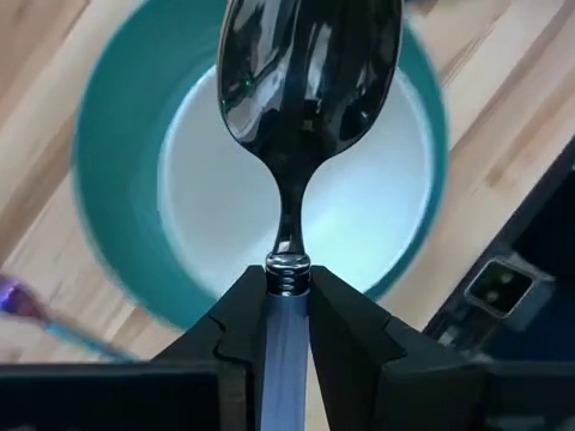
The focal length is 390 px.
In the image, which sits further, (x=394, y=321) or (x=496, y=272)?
(x=496, y=272)

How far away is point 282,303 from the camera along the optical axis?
97mm

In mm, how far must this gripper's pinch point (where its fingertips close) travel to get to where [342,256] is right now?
149

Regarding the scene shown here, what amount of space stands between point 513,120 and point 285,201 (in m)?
0.316

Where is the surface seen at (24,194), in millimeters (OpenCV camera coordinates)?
(-172, -14, 240)

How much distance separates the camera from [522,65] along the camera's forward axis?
333mm

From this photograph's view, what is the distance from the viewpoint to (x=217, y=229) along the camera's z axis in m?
0.267

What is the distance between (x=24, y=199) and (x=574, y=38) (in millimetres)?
448

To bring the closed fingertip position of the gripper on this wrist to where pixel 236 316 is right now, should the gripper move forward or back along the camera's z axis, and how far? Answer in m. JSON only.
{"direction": "back", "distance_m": 0.038}

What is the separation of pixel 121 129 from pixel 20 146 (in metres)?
0.068

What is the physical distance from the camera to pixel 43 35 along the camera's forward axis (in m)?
0.220

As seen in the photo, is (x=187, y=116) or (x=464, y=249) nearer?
(x=187, y=116)

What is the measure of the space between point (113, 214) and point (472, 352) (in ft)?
1.019

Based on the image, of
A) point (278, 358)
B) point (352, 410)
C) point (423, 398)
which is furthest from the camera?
point (278, 358)

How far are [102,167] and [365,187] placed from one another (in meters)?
0.165

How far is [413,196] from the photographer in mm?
237

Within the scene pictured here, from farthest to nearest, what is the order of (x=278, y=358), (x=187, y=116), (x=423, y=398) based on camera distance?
(x=187, y=116), (x=278, y=358), (x=423, y=398)

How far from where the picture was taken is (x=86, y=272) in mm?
266

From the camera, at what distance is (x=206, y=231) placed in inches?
10.43

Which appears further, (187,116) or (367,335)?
(187,116)

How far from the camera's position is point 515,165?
35.3 cm

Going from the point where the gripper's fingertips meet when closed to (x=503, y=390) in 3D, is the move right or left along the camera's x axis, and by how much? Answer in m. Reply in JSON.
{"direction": "right", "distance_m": 0.019}

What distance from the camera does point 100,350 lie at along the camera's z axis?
27.6 cm

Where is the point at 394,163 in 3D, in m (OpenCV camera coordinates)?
(0.065, -0.032, 0.241)

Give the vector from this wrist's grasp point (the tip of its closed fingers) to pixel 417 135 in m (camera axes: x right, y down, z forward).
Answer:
(0.071, -0.065, 0.114)

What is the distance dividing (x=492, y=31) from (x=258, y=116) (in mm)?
301

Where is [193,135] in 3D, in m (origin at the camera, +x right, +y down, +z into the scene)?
(-0.061, -0.051, 0.246)
